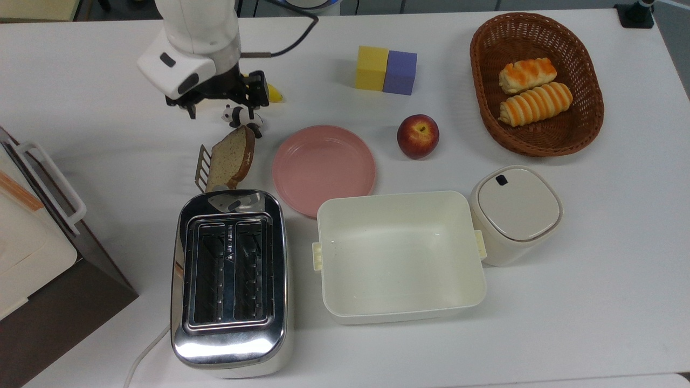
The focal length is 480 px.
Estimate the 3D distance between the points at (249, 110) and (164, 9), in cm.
26.5
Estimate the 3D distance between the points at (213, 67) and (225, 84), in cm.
6.0
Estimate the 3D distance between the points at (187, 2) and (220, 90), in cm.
17.9
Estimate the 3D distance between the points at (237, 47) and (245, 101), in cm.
13.1
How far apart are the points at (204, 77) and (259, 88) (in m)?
0.111
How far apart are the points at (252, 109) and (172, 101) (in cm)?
12.0
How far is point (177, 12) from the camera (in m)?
0.508
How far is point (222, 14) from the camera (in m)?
0.531
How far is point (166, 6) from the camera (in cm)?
50.6
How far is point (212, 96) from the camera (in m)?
0.720
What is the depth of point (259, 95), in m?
0.725
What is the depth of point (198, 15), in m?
0.512
